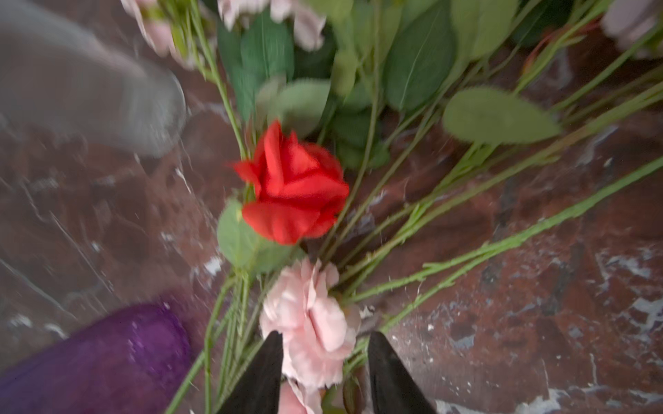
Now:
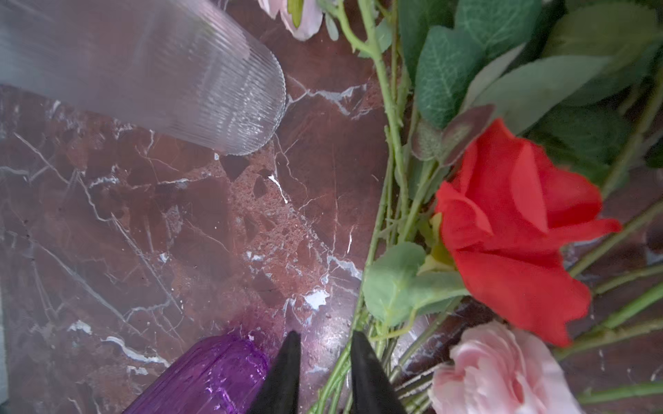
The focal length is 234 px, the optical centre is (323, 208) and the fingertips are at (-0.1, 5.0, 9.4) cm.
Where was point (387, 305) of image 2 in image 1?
[235, 250]
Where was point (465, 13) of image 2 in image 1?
[246, 53]
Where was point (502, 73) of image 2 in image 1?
[277, 92]
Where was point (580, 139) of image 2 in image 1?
[351, 133]
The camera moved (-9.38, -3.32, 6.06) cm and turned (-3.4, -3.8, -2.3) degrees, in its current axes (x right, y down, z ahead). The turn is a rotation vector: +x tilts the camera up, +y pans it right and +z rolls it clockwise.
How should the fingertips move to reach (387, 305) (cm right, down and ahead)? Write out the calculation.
In image 1: (235, 250)
Lens distortion: small
With the camera's turn undone = (235, 250) rotated by (3.4, 3.8, 2.3) degrees = (252, 232)
Disparity in x = 252 - 387 = -135 px
Pixels from centre = 252 - 323 = -71 px
Depth = (focal length × move right - pixels from centre × move ahead) / disparity = (234 × (-9.38) - (-71) × 6.06) / (-135) = (-2194.92 - (-430.26)) / (-135) = -1764.66 / (-135) = 13.1 cm
Right of the camera ≈ 3.6 cm
Down from the camera ≈ 5.0 cm
Offset = (right, down, depth) - fingertips = (3.6, 5.0, 13.1) - (-0.1, 5.0, 9.4) = (3.7, 0.0, 3.7) cm
Would closing now pinch that exact spot? no
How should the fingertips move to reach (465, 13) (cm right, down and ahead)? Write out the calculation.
In image 1: (246, 53)
Lens distortion: small
With the camera's turn undone = (246, 53) rotated by (3.4, 3.8, 2.3) degrees = (267, 33)
Disparity in x = 267 - 465 = -198 px
Pixels from centre = 267 - 323 = -56 px
Depth = (focal length × move right - pixels from centre × move ahead) / disparity = (234 × (-9.38) - (-56) × 6.06) / (-198) = (-2194.92 - (-339.36)) / (-198) = -1855.56 / (-198) = 9.4 cm
Right of the camera ≈ 5.7 cm
Down from the camera ≈ -7.3 cm
Offset = (right, down, depth) - fingertips = (5.7, -7.3, 9.4) - (-0.1, 5.0, 9.4) = (5.8, -12.3, 0.0) cm
Would closing now pinch that exact spot? no
